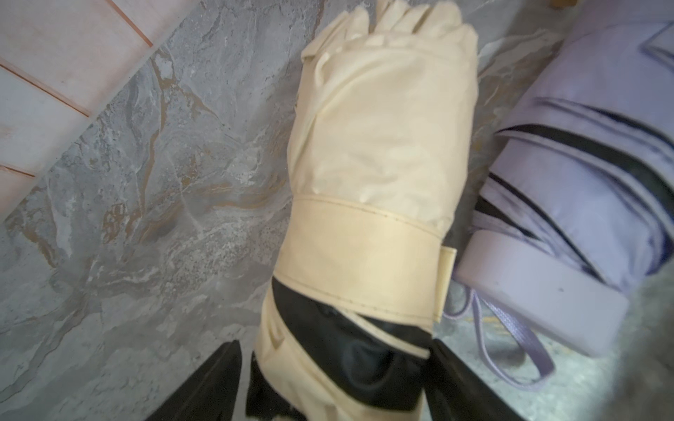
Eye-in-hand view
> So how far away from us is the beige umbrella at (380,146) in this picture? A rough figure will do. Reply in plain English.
I'd say 7cm.
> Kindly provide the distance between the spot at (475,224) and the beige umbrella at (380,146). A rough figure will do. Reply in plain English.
Approximately 7cm.
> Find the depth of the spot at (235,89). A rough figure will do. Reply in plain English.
I'd say 15cm.
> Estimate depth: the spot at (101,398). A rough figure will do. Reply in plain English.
It's 13cm away.
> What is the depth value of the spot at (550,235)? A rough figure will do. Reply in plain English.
Around 8cm.
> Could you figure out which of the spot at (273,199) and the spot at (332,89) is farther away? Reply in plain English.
My answer is the spot at (273,199).
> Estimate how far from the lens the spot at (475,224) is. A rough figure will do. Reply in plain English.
The spot at (475,224) sits about 11cm away.
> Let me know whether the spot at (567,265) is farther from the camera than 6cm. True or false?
True.
